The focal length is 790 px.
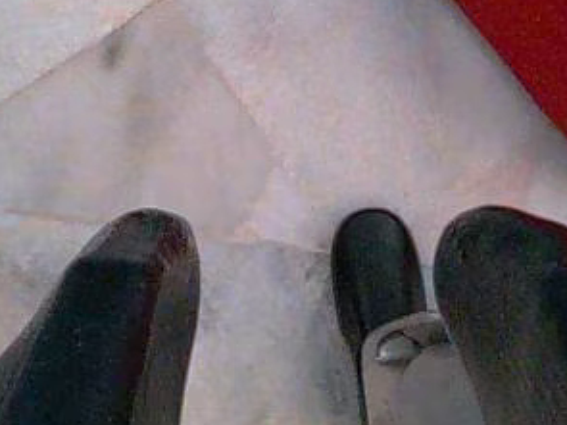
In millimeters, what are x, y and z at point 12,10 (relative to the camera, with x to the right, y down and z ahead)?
(-238, -177, 665)

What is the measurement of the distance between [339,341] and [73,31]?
13.75 inches

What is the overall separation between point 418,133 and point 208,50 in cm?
19.1

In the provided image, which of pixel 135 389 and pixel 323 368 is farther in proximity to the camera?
pixel 323 368

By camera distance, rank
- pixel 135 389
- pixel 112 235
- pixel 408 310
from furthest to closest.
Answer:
pixel 408 310 > pixel 112 235 > pixel 135 389

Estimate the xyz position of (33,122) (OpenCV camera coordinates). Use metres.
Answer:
(-0.217, -0.078, 0.663)

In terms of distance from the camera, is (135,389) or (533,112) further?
(533,112)

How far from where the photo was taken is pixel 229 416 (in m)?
0.65

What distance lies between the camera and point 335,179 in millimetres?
647

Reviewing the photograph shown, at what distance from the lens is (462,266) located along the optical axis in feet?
0.33

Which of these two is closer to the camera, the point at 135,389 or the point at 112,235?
the point at 135,389

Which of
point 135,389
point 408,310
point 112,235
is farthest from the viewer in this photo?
point 408,310

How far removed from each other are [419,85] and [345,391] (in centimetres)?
26.2

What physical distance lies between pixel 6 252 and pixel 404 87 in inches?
14.47

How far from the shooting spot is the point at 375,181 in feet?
2.12

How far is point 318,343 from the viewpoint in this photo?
25.43 inches

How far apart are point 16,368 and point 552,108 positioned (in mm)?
591

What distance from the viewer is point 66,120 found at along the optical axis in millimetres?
661

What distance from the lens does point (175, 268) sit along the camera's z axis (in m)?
0.09

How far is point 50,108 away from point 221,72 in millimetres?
152

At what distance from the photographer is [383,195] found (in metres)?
0.65

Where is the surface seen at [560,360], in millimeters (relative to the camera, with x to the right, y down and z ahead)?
(25, 13, 69)

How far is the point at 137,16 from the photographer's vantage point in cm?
66.0
